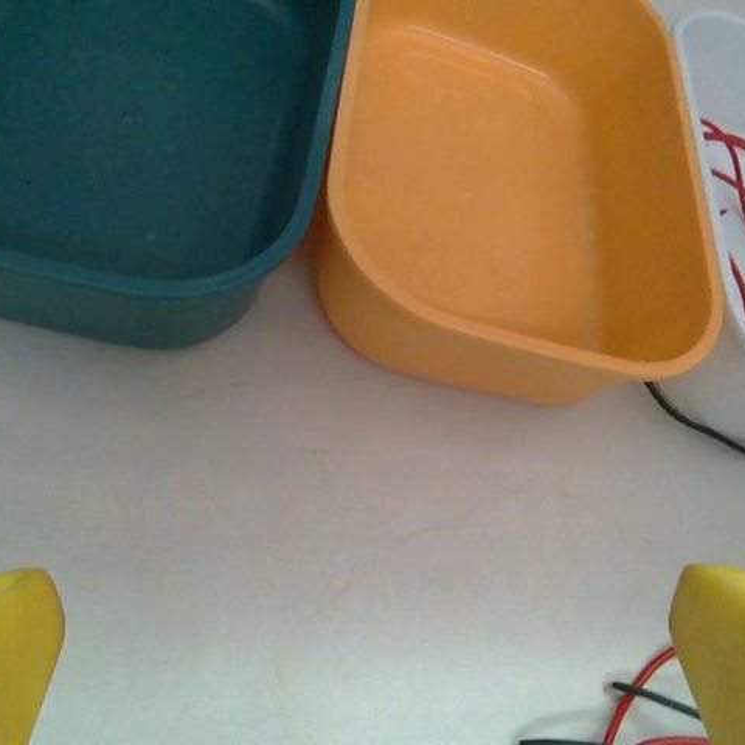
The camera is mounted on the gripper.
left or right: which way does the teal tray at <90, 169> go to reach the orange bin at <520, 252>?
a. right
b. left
a. right
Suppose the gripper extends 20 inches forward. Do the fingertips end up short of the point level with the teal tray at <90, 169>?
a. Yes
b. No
b. No
